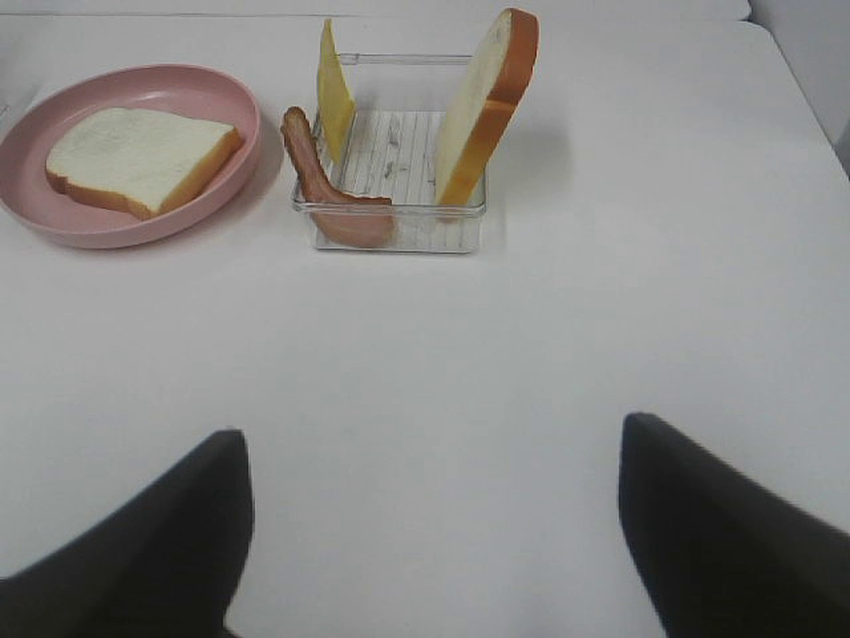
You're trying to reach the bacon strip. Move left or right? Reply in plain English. I'm going with left.
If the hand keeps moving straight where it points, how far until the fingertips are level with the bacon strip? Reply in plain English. Something like 35.1 cm.
